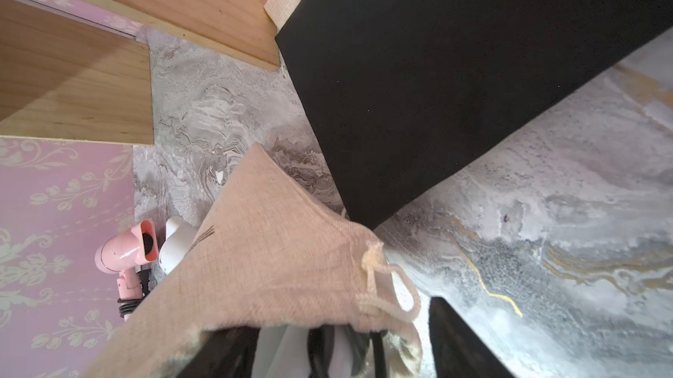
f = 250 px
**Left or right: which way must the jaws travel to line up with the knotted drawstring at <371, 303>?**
right

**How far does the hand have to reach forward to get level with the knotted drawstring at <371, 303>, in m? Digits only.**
0.011

